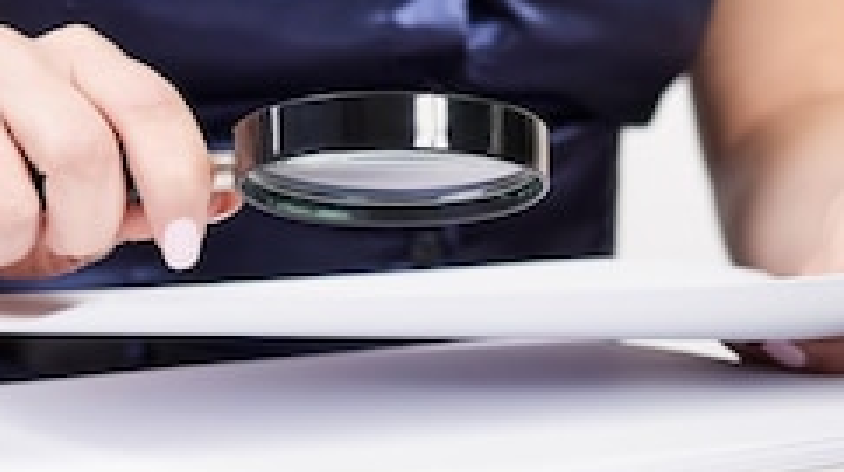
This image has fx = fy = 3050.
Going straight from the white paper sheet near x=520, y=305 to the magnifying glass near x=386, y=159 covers 15.0 centimeters.
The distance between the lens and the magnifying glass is 80.7 centimeters.
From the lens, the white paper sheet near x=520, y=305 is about 66.8 centimeters away.
